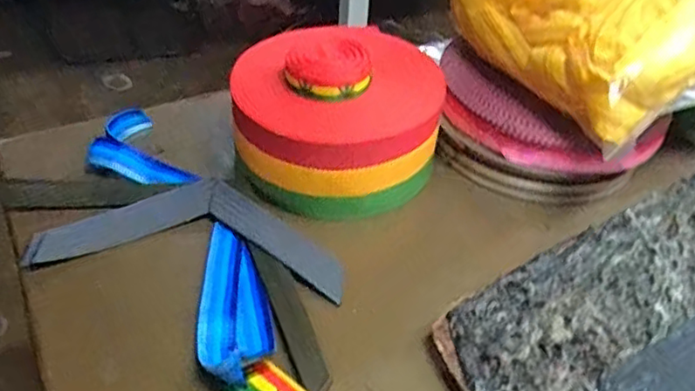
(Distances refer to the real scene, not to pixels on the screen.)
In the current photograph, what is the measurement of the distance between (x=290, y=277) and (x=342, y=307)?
4.5 cm

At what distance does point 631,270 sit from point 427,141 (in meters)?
0.18

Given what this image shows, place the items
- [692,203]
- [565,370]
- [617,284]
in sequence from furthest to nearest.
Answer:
[692,203], [617,284], [565,370]

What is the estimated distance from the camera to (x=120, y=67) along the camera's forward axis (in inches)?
93.68

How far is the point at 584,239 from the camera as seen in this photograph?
1.462 ft

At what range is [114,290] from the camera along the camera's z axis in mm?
439

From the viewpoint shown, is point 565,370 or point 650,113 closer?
point 565,370

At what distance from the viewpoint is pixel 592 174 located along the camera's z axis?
0.51 meters

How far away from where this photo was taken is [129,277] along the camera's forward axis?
1.465 ft

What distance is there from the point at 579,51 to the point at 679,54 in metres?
0.07

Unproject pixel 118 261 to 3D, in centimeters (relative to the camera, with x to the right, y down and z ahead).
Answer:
(-16.8, 4.8, 46.0)

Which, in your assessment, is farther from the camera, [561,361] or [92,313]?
[92,313]

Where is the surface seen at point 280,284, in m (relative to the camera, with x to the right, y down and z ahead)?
(-0.048, 0.064, 0.450)

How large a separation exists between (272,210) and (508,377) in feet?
0.73

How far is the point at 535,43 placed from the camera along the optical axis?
49.7 cm

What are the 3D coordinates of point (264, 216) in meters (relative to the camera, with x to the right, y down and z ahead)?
(-0.066, 0.016, 0.494)

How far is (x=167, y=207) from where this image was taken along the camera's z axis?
1.638ft

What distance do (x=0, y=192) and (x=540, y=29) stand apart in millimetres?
452

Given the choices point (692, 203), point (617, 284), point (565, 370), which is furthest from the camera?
point (692, 203)

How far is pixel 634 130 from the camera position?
17.32 inches

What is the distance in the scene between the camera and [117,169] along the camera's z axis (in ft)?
1.76

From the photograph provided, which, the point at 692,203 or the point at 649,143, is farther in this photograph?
the point at 649,143

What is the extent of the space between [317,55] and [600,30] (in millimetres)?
214
